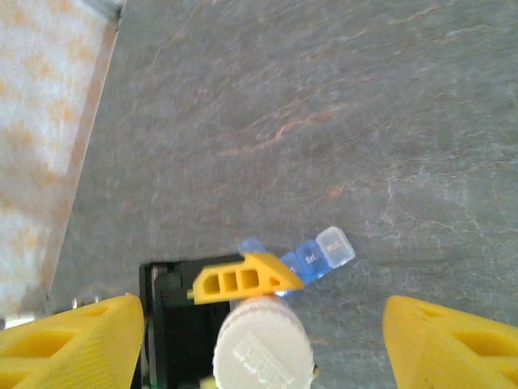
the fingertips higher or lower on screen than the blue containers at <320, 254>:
lower
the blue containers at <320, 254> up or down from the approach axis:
down
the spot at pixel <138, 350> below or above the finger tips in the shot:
below
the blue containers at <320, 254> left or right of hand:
right
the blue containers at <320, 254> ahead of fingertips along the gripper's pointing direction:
213 mm
